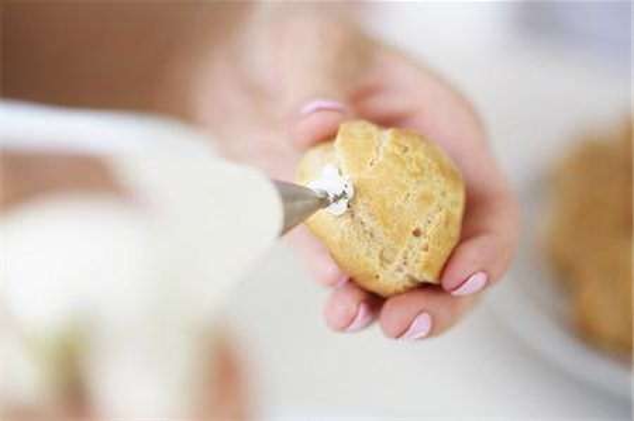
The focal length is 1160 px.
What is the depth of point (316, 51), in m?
0.434
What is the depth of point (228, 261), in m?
0.543
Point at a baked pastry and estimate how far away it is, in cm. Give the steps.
Location: (389, 206)
Opposite edges: (355, 121), (417, 285)
Apparent size = √((417 - 355)² + (285 - 121)²) = 175 px
Real size ≈ 5.6 cm
Depth = focal length · real size / apparent size = 1160 · 5.6 / 175 = 37.1 cm
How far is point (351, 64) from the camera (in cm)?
43.1
